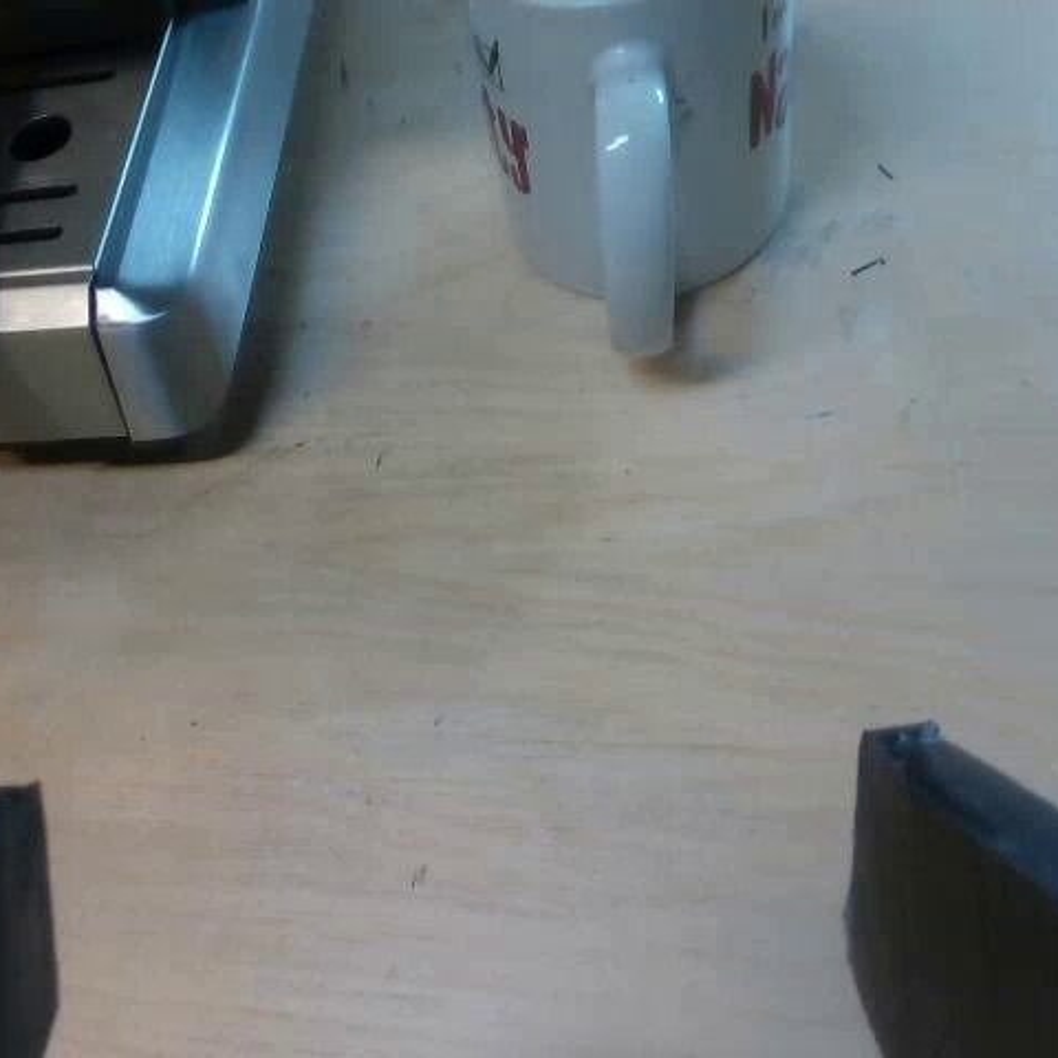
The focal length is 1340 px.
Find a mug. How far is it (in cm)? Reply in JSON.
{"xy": [642, 133], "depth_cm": 29.6}
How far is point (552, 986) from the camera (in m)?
0.276
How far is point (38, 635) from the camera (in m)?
0.353
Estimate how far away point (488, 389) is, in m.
0.367
